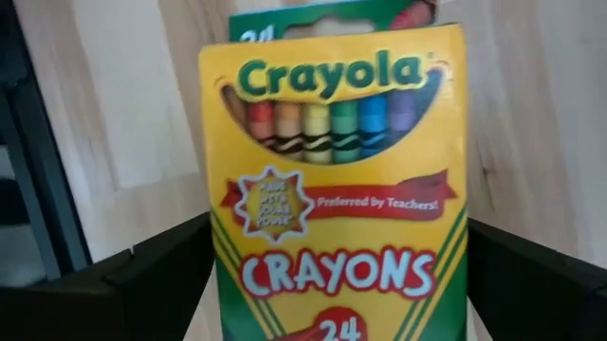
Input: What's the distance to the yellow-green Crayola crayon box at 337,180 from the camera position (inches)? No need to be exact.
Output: 3
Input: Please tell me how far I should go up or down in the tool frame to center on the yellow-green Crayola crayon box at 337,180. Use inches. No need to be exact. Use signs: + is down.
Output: -1
